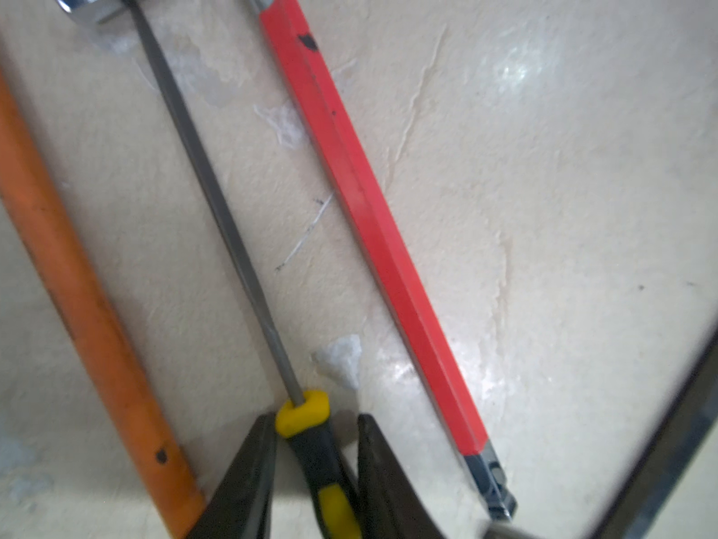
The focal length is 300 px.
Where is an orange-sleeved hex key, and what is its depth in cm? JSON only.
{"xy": [76, 307], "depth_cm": 7.9}
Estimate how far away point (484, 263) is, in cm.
9.3
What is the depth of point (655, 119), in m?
0.090
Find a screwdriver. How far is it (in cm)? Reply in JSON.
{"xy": [303, 427], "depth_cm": 8.9}
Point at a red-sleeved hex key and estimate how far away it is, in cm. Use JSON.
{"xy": [288, 36], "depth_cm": 7.3}
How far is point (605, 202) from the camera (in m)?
0.092
